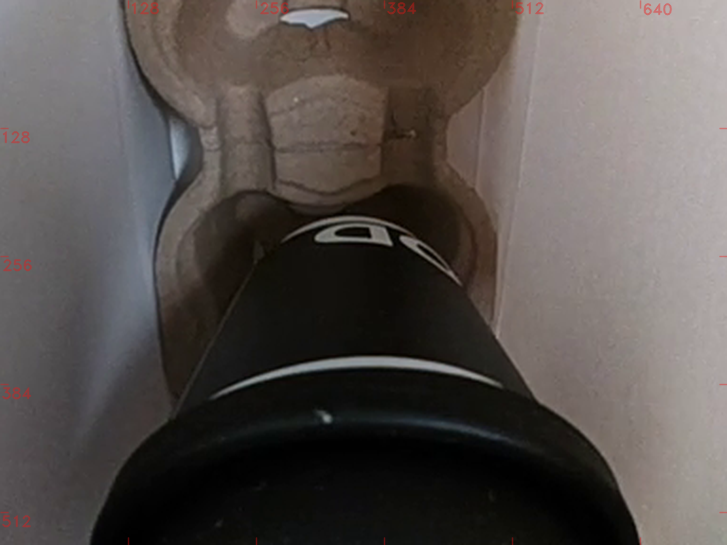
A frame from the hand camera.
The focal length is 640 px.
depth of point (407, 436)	7.3 cm
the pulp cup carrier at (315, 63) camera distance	19.0 cm
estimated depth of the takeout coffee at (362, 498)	6.9 cm
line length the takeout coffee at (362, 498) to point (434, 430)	1.2 cm
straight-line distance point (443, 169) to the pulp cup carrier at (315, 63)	5.4 cm
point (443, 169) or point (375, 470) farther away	point (443, 169)
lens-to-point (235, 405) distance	7.6 cm
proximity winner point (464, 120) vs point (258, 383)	point (258, 383)
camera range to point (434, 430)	7.3 cm
